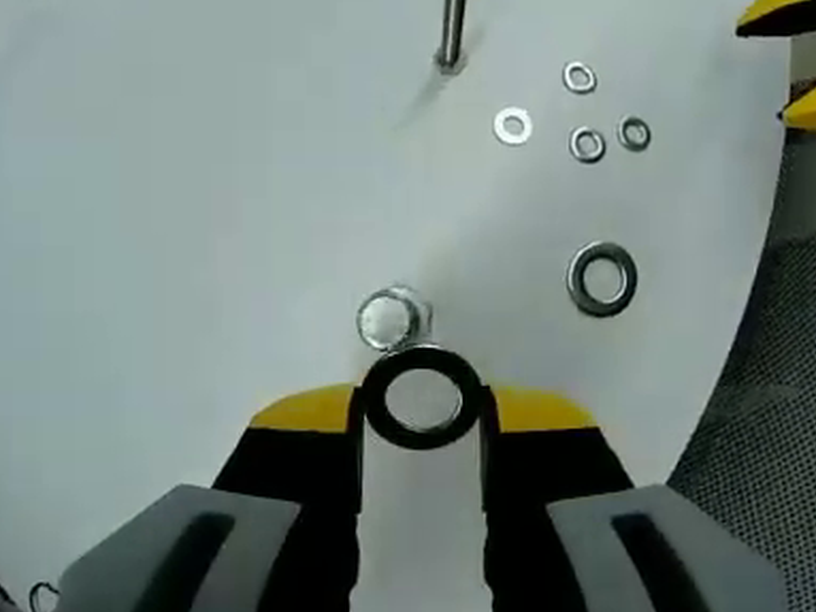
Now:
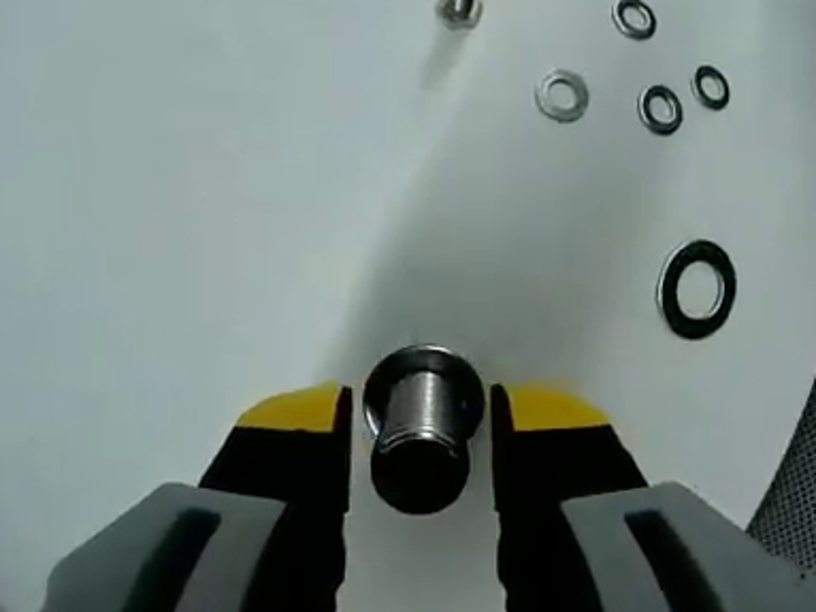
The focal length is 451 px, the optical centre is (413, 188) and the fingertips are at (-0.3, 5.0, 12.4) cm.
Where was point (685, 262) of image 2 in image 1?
[592, 257]
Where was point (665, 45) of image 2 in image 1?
[600, 100]
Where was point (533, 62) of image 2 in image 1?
[495, 102]
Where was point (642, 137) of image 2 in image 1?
[569, 164]
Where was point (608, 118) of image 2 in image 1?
[544, 147]
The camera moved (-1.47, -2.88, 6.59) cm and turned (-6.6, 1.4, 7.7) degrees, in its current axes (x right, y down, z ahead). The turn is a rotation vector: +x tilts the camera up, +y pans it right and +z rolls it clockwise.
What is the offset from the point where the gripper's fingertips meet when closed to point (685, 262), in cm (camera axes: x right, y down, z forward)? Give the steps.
Same point in image 1: (592, 257)
Lens distortion: too large to triangulate
Depth: about 14.1 cm
Right of the camera: about 9.9 cm
Down from the camera: about 2.7 cm
From the fingertips = (right, down, depth) - fingertips = (9.9, 2.7, 14.1) - (-0.3, 5.0, 12.4) = (10.2, -2.3, 1.7) cm
If I closed now, would that point be between the fingertips? no
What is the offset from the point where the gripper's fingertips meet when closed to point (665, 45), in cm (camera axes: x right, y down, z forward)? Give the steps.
Same point in image 1: (600, 100)
Lens distortion: too large to triangulate
Depth: about 15.6 cm
Right of the camera: about 10.3 cm
Down from the camera: about -5.8 cm
From the fingertips = (right, down, depth) - fingertips = (10.3, -5.8, 15.6) - (-0.3, 5.0, 12.4) = (10.6, -10.8, 3.2) cm
If I closed now, would that point be between the fingertips? no
